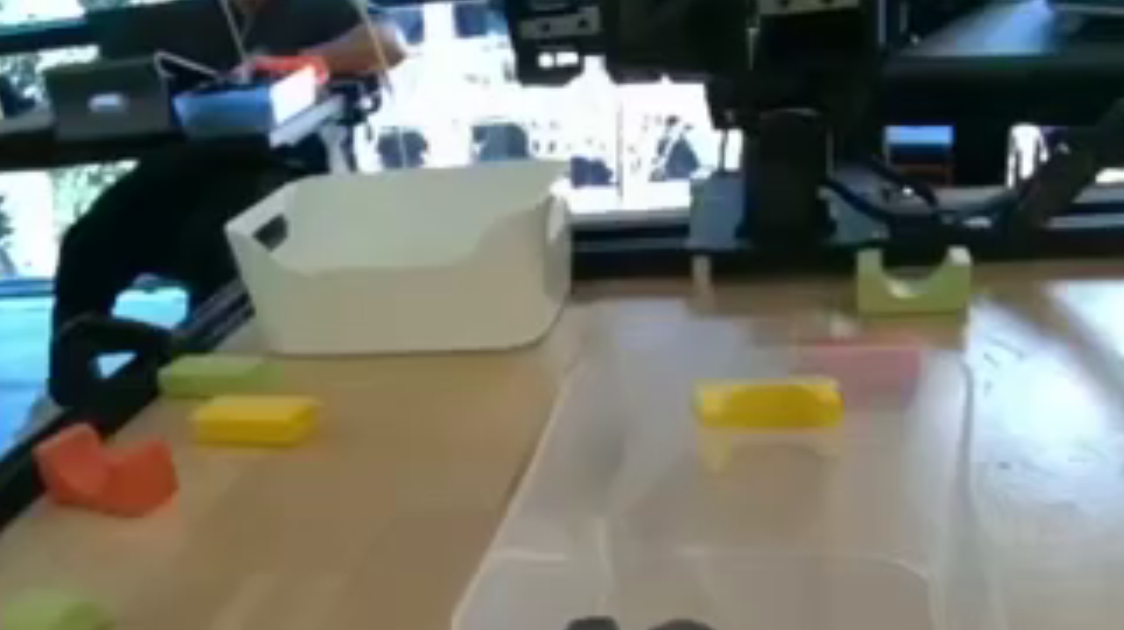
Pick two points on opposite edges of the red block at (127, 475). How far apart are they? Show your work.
Physical span ≈ 7.2 cm
Opposite edges: (38, 457), (178, 486)
Span in the image = √((178 - 38)² + (486 - 457)²) = 143 px
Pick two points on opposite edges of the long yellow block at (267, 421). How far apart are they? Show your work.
Physical span ≈ 6.7 cm
Opposite edges: (194, 421), (316, 421)
Span in the image = 316 - 194 = 122 px
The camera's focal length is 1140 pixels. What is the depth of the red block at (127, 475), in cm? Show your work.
Depth = focal length × physical span / span in the image = 1140 × 7.2 / 143 = 57.4 cm
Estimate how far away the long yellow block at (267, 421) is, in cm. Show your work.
Depth = focal length × physical span / span in the image = 1140 × 6.7 / 122 = 62.6 cm
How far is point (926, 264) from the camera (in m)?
0.731
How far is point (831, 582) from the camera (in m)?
0.417
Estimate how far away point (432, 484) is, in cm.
53.3
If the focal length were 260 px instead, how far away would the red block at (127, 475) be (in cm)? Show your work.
Depth = focal length × physical span / span in the image = 260 × 7.2 / 143 = 13.1 cm
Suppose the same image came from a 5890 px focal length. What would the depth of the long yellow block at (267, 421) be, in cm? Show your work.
Depth = focal length × physical span / span in the image = 5890 × 6.7 / 122 = 323.5 cm
